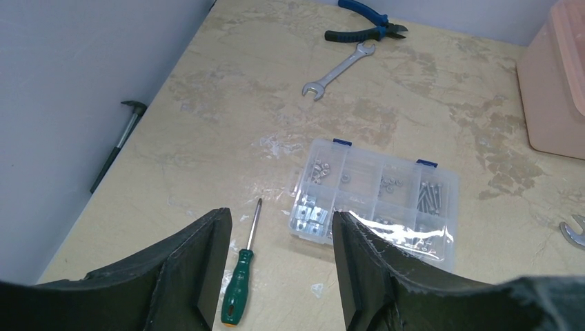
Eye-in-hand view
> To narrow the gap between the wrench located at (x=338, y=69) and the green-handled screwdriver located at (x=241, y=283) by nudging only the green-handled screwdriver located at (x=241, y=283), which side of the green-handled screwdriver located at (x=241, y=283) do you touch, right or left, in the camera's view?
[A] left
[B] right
A
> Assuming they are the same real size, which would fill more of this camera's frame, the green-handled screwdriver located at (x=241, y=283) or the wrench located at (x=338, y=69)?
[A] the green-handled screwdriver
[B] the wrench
A
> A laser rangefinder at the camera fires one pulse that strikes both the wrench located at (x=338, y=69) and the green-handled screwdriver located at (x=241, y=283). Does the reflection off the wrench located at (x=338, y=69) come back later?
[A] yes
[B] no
A
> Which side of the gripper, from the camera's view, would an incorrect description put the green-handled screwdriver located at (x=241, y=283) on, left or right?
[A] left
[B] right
B
